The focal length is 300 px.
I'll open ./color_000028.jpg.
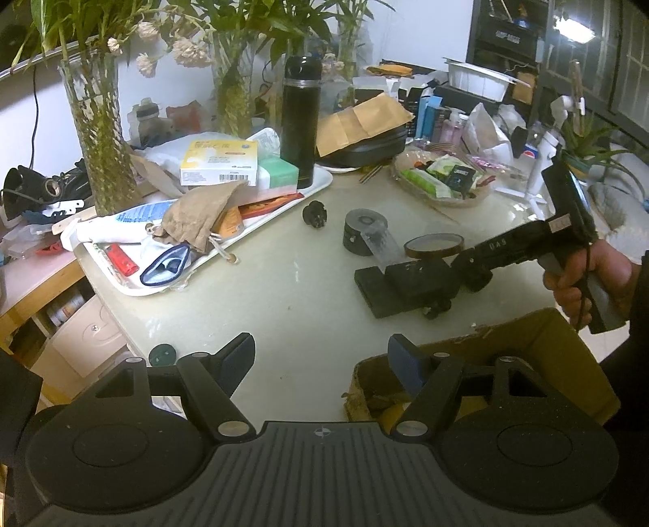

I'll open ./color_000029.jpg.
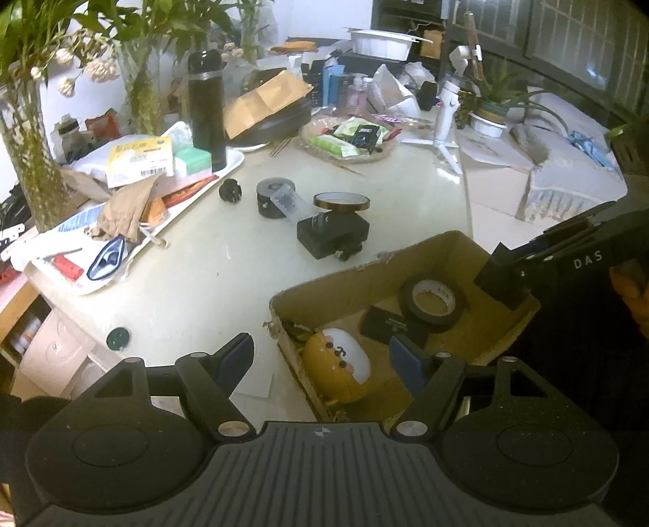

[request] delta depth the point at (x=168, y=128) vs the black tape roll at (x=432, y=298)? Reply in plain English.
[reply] The difference in camera distance, the point at (x=168, y=128) minus the black tape roll at (x=432, y=298), is 5 inches.
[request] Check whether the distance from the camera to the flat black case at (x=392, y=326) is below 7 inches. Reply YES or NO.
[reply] NO
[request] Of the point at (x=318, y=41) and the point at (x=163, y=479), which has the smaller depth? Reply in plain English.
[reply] For the point at (x=318, y=41) versus the point at (x=163, y=479), closer to the camera is the point at (x=163, y=479).
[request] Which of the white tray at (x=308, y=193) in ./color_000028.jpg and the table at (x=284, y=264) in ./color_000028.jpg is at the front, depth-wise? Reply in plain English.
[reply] Of the white tray at (x=308, y=193) in ./color_000028.jpg and the table at (x=284, y=264) in ./color_000028.jpg, the lower depth value goes to the table.
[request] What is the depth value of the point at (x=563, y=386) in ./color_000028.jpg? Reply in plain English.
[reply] As far as I can tell, the point at (x=563, y=386) in ./color_000028.jpg is 9 inches from the camera.
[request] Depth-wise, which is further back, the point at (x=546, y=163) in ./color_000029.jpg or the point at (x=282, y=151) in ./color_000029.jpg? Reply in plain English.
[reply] Of the point at (x=546, y=163) in ./color_000029.jpg and the point at (x=282, y=151) in ./color_000029.jpg, the one sitting further away is the point at (x=546, y=163) in ./color_000029.jpg.
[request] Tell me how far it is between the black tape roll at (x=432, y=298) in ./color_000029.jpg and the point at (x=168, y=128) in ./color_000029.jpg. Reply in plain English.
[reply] The vector from the black tape roll at (x=432, y=298) in ./color_000029.jpg to the point at (x=168, y=128) in ./color_000029.jpg has a length of 21 inches.
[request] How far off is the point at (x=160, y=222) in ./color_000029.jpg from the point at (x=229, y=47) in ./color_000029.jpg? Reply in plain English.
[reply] Measured in 3D, the distance from the point at (x=229, y=47) in ./color_000029.jpg to the point at (x=160, y=222) in ./color_000029.jpg is 16 inches.
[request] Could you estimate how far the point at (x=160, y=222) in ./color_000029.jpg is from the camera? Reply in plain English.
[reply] The z-distance from the camera to the point at (x=160, y=222) in ./color_000029.jpg is 15 inches.
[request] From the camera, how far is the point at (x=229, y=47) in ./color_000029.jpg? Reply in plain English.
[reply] The z-distance from the camera to the point at (x=229, y=47) in ./color_000029.jpg is 18 inches.
